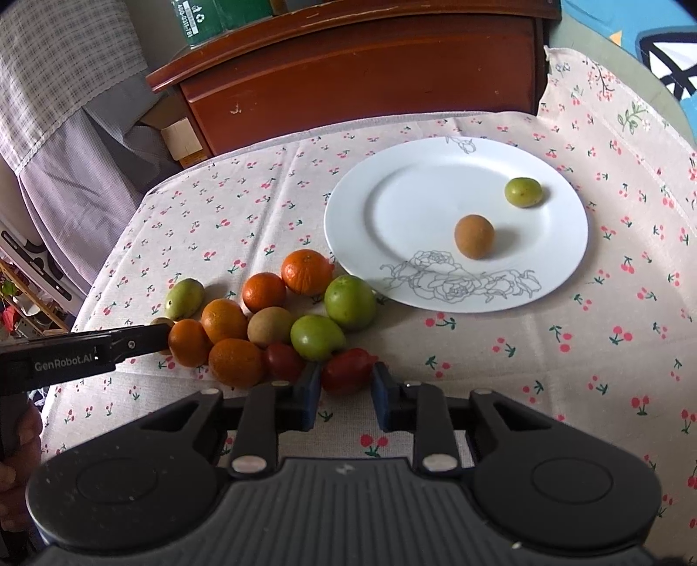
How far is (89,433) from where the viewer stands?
0.184 metres

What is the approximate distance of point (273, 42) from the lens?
260 mm

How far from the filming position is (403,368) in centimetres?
17.1

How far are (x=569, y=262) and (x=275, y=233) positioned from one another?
0.227 m

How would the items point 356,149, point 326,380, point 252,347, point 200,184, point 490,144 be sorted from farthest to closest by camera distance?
point 200,184
point 356,149
point 490,144
point 252,347
point 326,380

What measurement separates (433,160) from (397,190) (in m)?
0.055

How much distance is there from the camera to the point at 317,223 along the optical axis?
0.875 ft

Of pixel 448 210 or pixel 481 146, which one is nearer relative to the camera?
pixel 448 210

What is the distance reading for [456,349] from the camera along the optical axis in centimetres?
17.0

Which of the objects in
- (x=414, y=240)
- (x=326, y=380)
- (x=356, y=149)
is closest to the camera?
(x=326, y=380)

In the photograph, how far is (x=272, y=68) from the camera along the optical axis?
0.971ft

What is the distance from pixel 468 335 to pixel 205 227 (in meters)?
0.271

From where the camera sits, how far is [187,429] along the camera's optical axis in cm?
6.5

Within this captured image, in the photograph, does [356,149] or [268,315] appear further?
[356,149]

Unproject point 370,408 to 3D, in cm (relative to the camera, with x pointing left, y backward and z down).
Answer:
(-1.3, -15.9, 5.9)

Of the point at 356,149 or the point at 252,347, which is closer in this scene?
the point at 252,347

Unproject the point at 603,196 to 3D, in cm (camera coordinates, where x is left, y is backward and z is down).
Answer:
(-23.1, -21.1, -8.6)

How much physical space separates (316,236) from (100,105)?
1.691 feet

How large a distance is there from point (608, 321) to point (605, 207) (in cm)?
12.3

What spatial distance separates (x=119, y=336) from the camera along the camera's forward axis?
0.471 feet

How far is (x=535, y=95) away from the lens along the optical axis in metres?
0.290

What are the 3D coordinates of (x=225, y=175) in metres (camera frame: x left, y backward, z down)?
(0.152, -0.376, -0.151)

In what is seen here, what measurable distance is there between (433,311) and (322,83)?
0.290 metres
